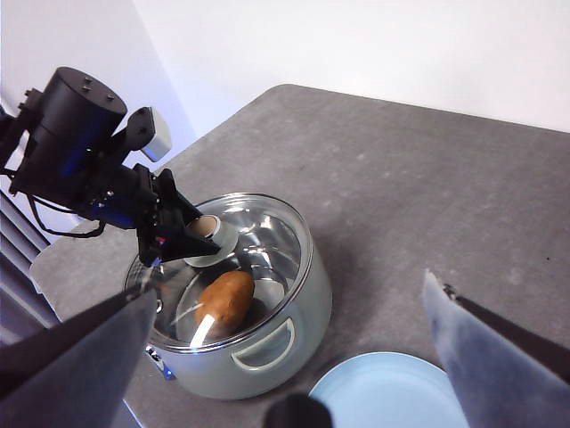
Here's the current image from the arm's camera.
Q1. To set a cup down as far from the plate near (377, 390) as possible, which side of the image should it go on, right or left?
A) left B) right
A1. A) left

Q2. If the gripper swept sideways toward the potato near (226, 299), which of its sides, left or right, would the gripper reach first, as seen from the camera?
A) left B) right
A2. B) right

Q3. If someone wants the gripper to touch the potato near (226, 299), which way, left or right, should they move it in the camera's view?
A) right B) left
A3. B) left

